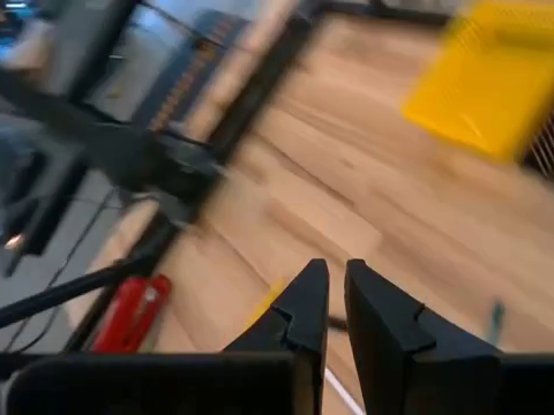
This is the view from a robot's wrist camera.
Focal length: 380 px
- end effector lateral offset to the slotted yellow bin seen at [493, 85]: 19.5 cm to the right
- wrist cam up-down from the tool axis to the slotted yellow bin seen at [493, 85]: 4.1 cm up
- the slotted yellow bin seen at [493, 85] depth value: 40.4 cm
